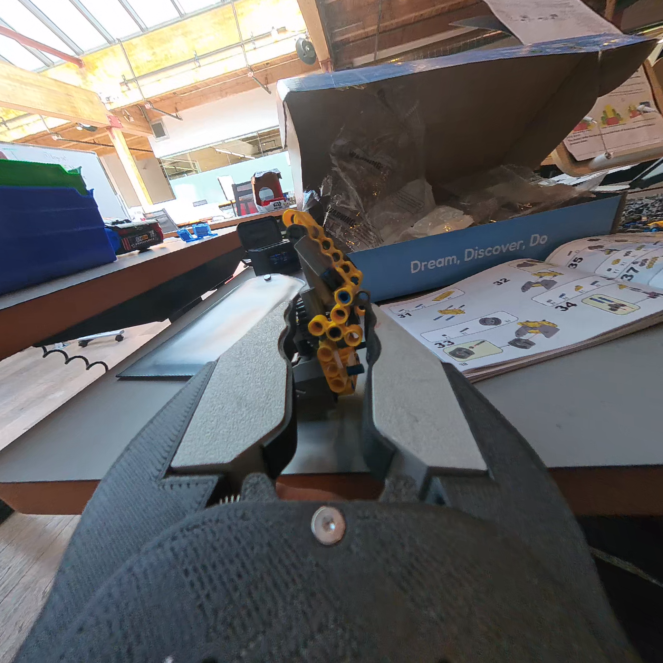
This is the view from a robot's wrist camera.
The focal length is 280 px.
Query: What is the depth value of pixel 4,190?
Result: 0.293 metres
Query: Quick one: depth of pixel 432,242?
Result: 0.265 metres
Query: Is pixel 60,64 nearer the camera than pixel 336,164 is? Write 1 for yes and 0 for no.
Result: 0
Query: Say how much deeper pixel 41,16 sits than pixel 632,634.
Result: 3.891 metres
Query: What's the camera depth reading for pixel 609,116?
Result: 0.524 metres
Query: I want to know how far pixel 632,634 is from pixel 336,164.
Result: 0.379 metres
